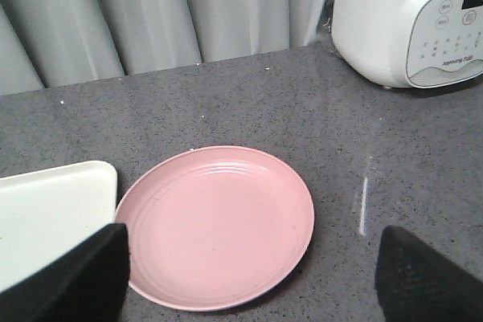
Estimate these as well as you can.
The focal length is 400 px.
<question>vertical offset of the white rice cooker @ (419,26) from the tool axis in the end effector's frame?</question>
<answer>Move the gripper 4.2 centimeters up.</answer>
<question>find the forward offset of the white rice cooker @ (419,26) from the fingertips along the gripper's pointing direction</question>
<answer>Around 39.6 centimeters forward.</answer>
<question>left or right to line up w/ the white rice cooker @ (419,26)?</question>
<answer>Right, judging by the image.</answer>
